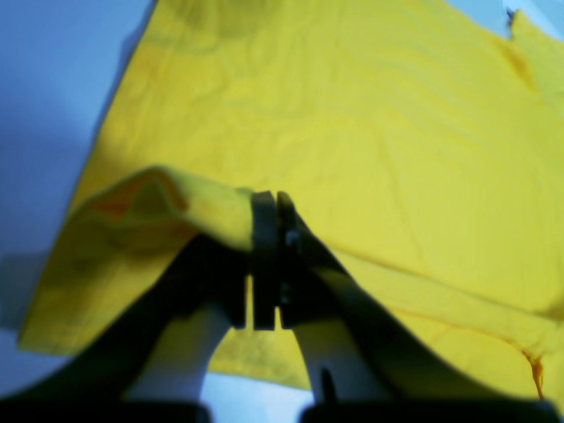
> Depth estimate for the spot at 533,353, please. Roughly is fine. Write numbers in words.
Thirty-one centimetres.
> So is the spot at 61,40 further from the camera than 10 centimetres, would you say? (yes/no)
Yes.
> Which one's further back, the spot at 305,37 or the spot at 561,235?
The spot at 561,235.
